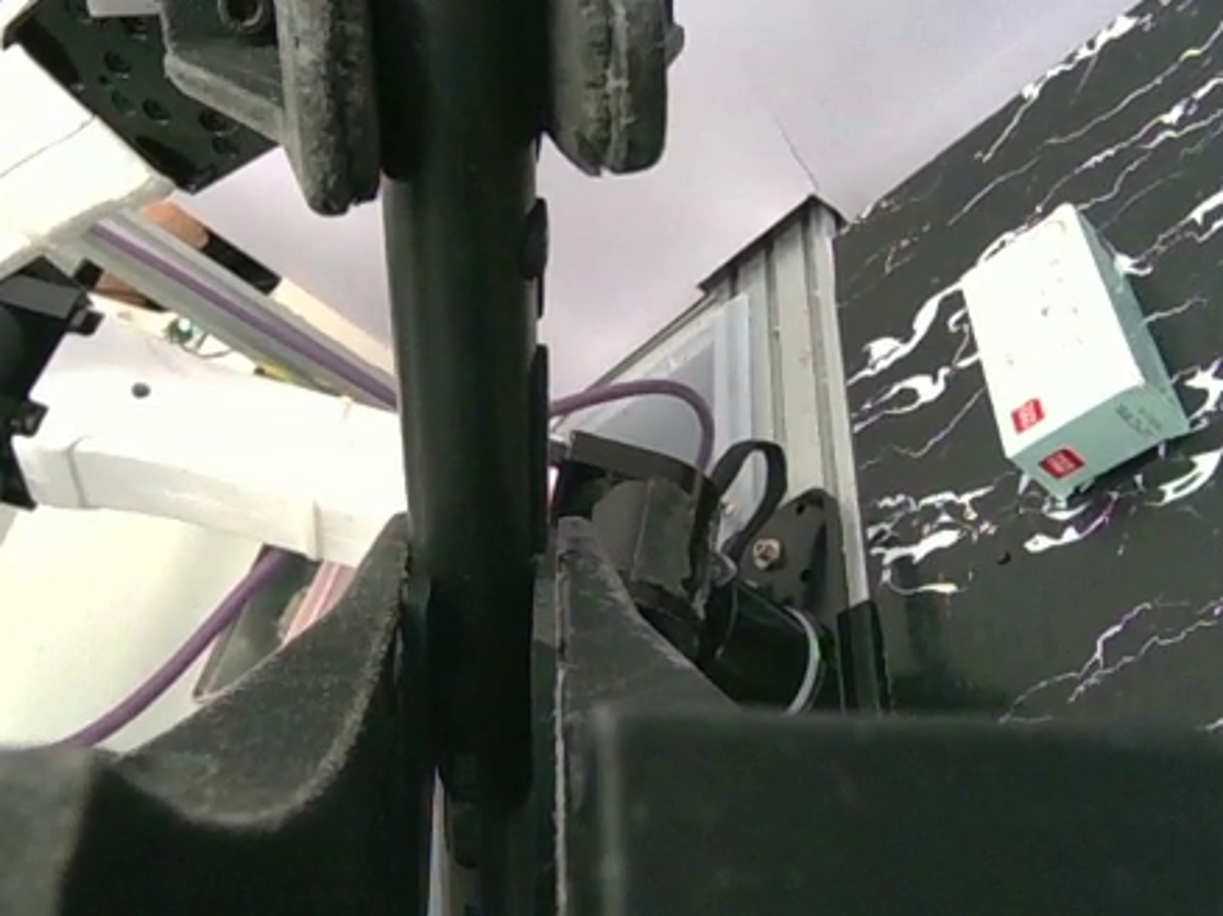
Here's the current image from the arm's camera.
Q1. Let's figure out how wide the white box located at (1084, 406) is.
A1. 6.1 cm

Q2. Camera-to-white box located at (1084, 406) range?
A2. 43.4 cm

